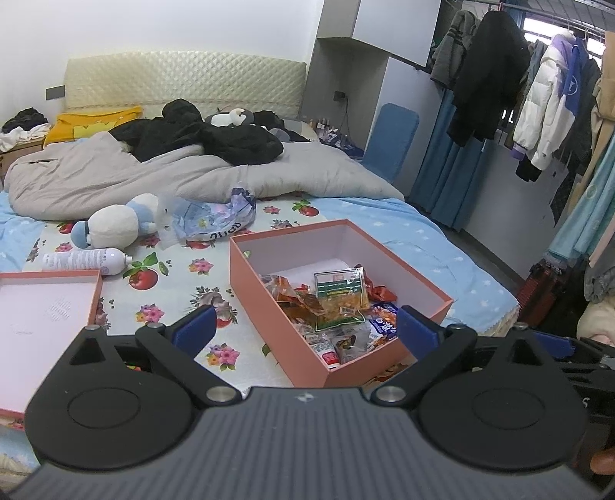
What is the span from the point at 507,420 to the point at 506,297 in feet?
3.13

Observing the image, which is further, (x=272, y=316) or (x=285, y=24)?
(x=285, y=24)

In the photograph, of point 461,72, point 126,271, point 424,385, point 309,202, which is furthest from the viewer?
point 461,72

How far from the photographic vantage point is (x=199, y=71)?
5.488ft

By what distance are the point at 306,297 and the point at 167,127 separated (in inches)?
38.06

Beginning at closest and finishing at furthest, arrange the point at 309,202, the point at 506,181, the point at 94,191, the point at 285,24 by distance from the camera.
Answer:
the point at 94,191 → the point at 309,202 → the point at 285,24 → the point at 506,181

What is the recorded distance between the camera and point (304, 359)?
1.235 ft

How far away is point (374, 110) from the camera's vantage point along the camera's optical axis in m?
2.01

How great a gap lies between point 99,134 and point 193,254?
873mm

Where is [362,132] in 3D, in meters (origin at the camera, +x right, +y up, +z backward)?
(0.440, 0.876, -2.172)

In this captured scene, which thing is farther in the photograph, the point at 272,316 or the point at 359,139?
the point at 359,139

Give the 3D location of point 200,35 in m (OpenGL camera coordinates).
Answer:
(-0.769, 1.484, -1.569)

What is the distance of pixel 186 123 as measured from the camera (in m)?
1.08

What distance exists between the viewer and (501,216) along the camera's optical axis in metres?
2.06

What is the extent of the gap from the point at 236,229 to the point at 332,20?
186.7cm

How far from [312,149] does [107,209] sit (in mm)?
1009

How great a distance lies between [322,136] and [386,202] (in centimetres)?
131.0

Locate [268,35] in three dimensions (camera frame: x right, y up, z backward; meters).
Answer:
(-0.304, 1.576, -1.777)

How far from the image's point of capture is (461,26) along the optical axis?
1146mm

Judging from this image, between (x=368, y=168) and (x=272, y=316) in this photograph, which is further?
(x=368, y=168)

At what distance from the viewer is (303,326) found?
0.49 m

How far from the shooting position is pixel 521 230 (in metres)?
1.88

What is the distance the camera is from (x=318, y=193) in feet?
3.46
